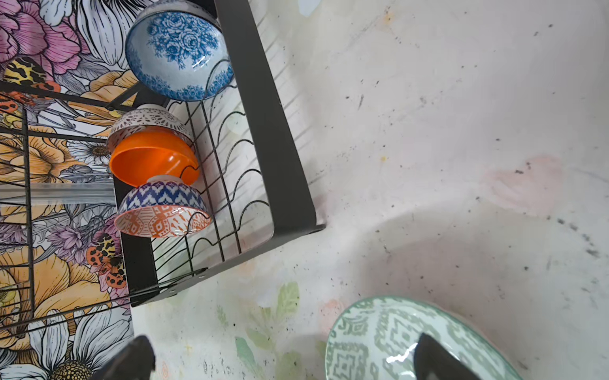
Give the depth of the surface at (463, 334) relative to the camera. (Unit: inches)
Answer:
Around 5.7 inches.
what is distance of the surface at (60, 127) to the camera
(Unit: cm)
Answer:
It's roughly 50.4 centimeters from the lens.
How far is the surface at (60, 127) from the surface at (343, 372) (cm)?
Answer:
Close to 65.9 centimeters.
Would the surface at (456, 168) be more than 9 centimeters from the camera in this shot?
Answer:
Yep.
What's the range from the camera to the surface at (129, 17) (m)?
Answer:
About 0.374 meters from the camera.
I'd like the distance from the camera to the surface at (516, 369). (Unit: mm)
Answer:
Approximately 166 millimeters.
